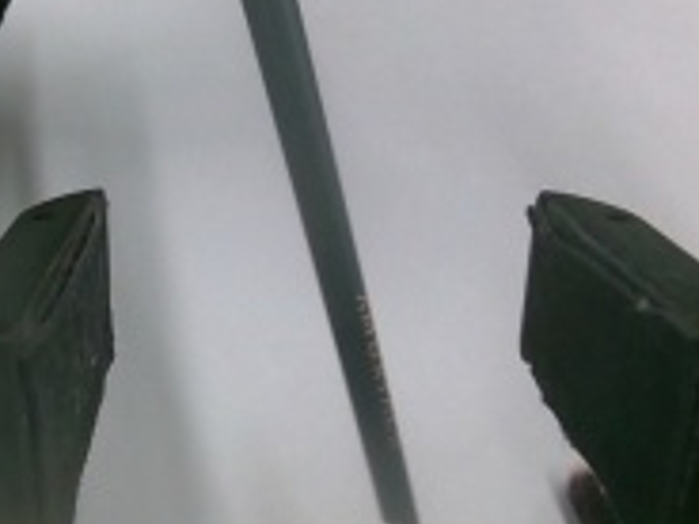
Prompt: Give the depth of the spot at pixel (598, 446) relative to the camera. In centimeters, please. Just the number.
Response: 9.0

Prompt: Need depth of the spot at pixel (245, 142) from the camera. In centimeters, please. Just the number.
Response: 34.1

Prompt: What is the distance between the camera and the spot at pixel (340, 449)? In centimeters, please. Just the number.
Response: 25.0

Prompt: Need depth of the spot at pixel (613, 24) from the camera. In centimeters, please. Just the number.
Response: 38.4

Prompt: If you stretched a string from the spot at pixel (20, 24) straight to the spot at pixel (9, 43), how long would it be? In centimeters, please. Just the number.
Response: 1.8

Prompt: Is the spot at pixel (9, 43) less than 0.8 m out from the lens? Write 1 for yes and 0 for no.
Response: 1

